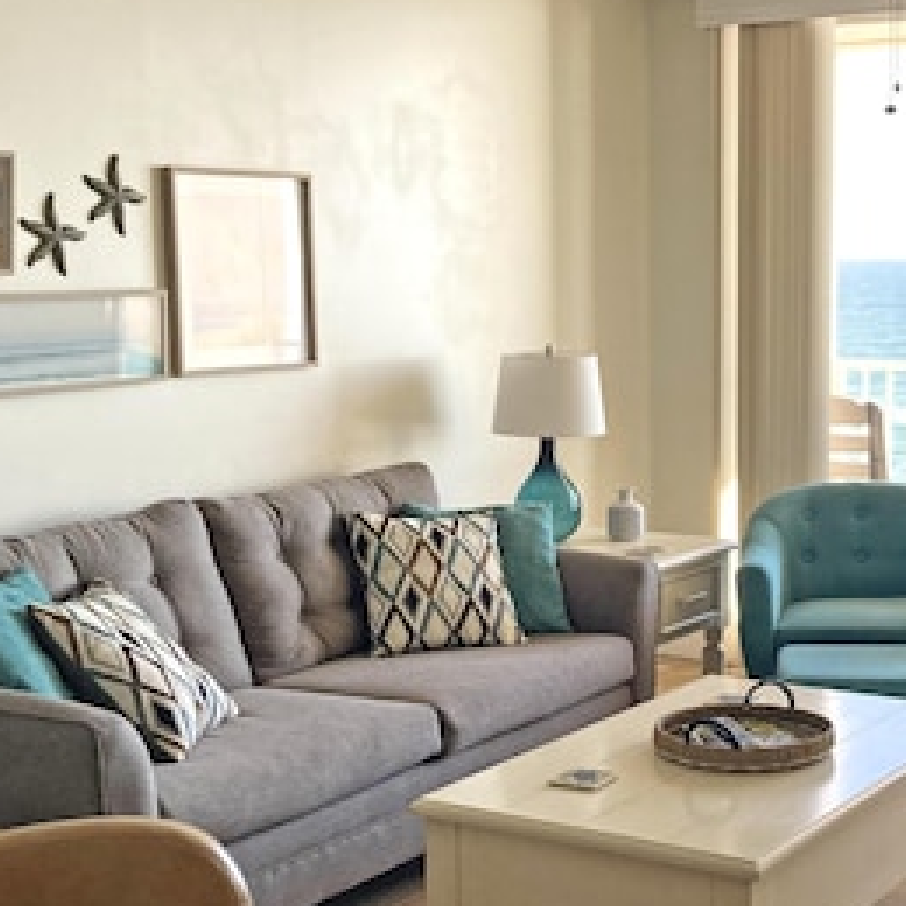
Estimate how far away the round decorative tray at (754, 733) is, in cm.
357.0
